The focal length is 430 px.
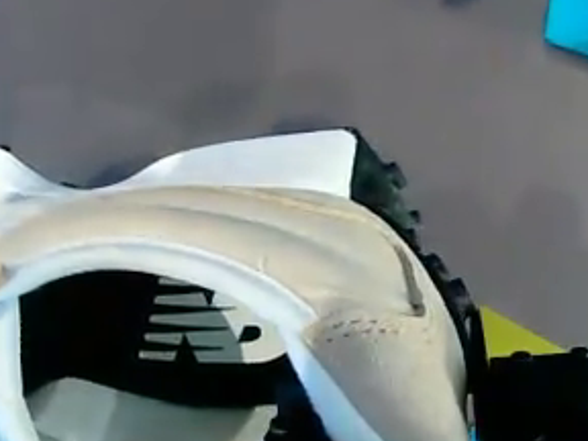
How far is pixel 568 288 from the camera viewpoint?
370 millimetres

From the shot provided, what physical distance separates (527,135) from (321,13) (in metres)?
0.213

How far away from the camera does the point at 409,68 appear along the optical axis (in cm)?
33.0

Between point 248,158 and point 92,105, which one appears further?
point 92,105

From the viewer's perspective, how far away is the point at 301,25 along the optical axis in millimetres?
328

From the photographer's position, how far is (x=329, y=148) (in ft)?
0.442

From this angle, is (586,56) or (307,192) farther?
(586,56)

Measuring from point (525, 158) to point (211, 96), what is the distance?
0.925ft

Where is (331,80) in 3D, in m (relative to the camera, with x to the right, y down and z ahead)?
(0.028, -0.113, 0.337)

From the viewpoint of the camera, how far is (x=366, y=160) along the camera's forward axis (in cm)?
13.3

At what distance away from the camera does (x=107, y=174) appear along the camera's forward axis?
36.6 centimetres

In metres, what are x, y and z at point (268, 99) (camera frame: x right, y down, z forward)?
(-0.024, -0.097, 0.343)

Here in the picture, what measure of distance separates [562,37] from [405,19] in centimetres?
14.0

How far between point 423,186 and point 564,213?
0.147 metres

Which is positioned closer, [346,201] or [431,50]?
[346,201]

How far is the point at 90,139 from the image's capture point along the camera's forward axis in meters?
0.360

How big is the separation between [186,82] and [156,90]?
0.096 ft

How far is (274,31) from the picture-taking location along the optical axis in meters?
0.330

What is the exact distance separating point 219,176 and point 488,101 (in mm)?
290

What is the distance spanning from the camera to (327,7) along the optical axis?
1.058ft

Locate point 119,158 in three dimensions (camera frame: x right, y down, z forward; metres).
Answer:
(-0.160, -0.047, 0.362)
